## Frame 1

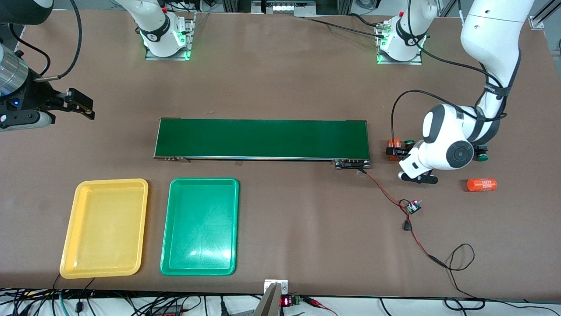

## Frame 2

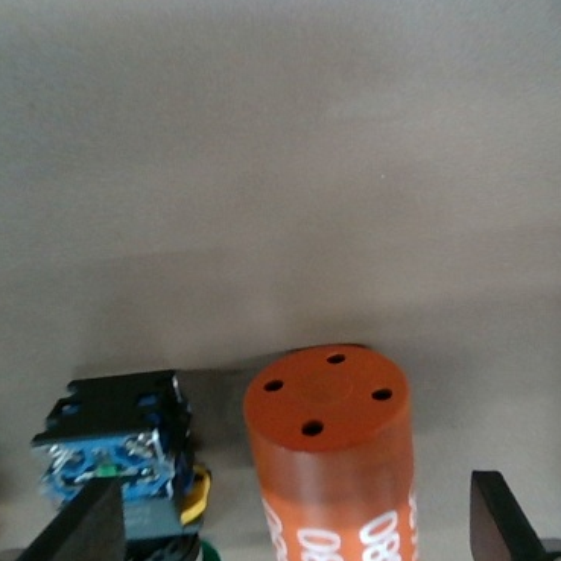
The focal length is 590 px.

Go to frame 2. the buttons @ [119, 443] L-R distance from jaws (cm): left: 4.8
